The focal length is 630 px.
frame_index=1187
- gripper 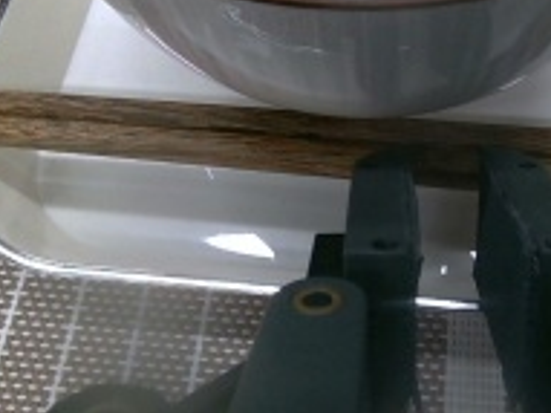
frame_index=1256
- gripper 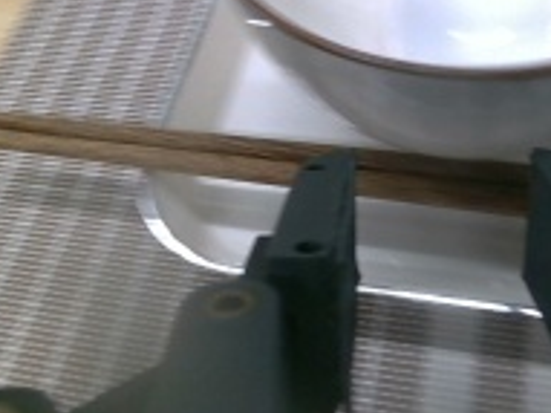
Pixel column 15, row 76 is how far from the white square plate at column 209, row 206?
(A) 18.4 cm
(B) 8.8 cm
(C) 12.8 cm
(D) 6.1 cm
B
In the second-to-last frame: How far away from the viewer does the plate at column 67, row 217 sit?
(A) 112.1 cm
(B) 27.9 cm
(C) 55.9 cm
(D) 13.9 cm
D
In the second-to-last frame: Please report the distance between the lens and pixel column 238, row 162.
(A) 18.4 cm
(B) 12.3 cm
B
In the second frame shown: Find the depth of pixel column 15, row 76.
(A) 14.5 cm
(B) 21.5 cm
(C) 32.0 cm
B
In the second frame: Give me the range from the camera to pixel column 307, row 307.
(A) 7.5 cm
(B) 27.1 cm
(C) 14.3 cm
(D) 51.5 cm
A
